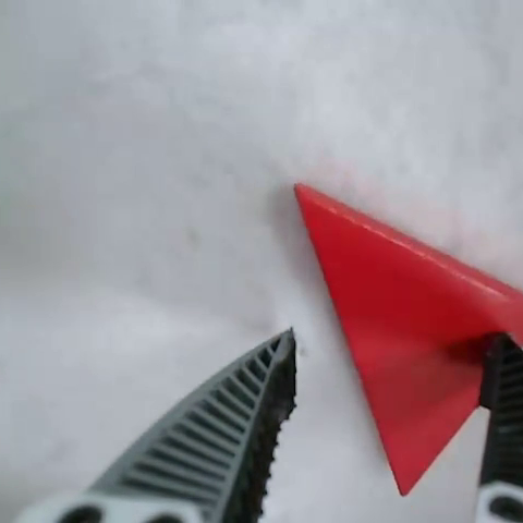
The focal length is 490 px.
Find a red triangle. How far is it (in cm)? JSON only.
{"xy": [412, 305], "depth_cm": 11.6}
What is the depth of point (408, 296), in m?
0.115
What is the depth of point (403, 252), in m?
0.111
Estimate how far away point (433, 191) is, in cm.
11.3
